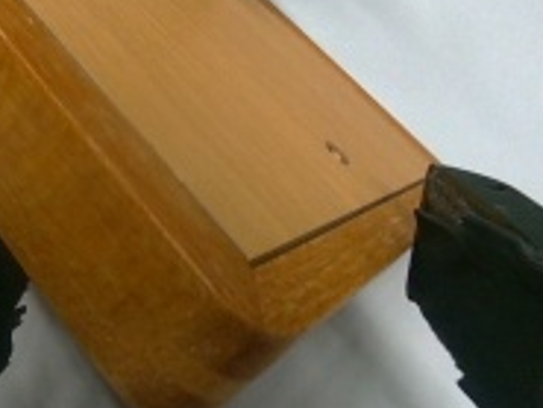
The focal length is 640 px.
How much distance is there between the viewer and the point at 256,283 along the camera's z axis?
0.070m

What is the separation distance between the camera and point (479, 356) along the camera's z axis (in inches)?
3.54

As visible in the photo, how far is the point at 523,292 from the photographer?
0.081 meters

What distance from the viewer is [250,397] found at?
13.3 centimetres

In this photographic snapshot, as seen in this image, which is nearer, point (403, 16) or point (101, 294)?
point (101, 294)

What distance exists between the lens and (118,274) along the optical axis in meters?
0.065

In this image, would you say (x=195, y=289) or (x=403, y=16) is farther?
(x=403, y=16)

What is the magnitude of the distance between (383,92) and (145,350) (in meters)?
0.156

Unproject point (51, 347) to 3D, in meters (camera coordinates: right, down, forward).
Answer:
(-0.043, 0.028, 0.120)

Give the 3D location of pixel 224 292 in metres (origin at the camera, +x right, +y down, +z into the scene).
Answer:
(-0.005, 0.009, 0.063)

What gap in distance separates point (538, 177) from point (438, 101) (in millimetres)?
37

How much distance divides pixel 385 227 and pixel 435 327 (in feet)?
0.058

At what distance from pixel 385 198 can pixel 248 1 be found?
9.2cm

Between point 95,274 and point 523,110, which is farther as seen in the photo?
point 523,110

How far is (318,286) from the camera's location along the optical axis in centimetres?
8.1

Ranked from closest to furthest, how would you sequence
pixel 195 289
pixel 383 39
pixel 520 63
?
1. pixel 195 289
2. pixel 383 39
3. pixel 520 63

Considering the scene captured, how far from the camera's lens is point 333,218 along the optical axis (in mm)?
98

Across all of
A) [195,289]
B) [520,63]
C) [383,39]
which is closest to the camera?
[195,289]

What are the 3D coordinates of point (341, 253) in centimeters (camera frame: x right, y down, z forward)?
(0.9, 0.7, 9.2)

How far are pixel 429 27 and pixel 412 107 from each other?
4.7 centimetres

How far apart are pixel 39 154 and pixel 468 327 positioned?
0.061 m

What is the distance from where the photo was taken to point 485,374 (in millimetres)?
89

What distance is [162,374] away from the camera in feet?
0.216
